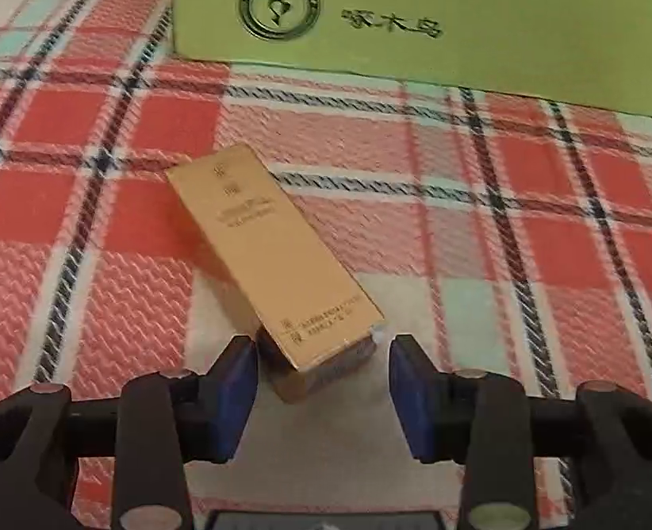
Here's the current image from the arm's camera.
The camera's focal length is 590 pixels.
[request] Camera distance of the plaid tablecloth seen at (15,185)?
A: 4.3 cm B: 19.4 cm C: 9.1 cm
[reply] B
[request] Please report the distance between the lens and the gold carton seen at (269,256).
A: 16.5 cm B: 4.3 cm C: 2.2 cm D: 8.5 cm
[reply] A
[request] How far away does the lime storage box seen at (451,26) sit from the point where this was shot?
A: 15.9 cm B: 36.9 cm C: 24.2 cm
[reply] C
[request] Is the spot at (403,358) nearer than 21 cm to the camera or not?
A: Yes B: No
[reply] A
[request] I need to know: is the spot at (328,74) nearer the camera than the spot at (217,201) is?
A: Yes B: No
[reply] B
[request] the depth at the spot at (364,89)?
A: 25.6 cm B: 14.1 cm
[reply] A
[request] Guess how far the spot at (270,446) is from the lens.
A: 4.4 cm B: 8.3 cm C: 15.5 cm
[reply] C
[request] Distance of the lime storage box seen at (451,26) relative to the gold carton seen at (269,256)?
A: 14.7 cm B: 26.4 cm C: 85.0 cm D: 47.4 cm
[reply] A
